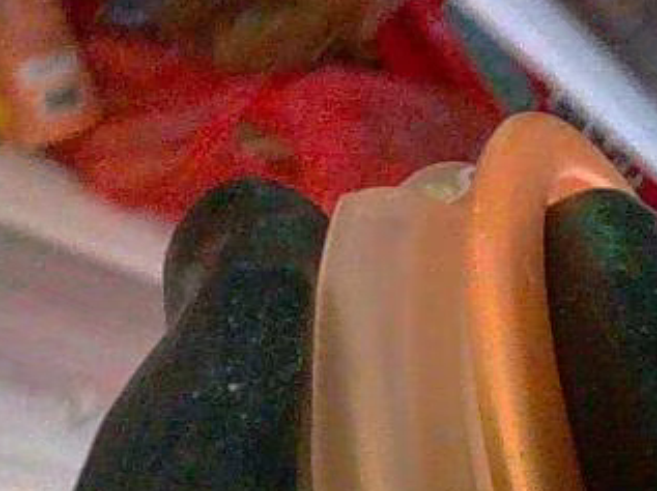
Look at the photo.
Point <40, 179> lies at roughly 34.6 cm from the camera.
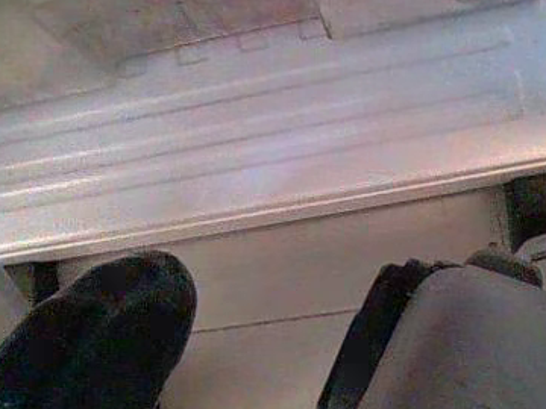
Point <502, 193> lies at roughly 47.5 cm from the camera.
